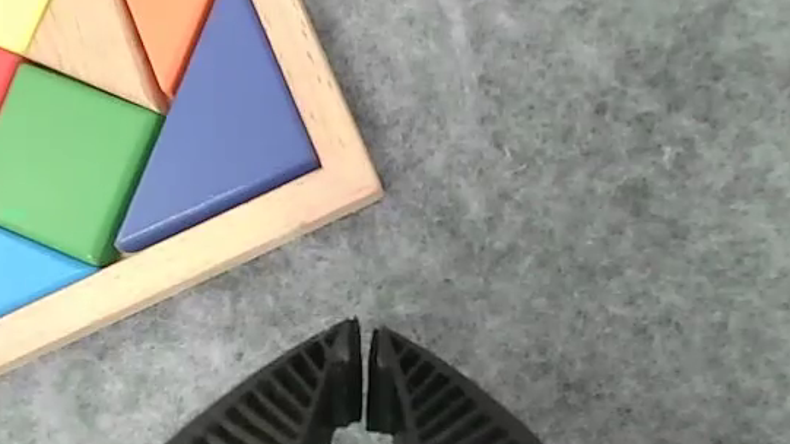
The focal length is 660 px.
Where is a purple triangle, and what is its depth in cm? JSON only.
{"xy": [222, 127], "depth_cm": 13.8}
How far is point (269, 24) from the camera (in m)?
0.140
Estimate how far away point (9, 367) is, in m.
0.141
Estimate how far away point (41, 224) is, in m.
0.139
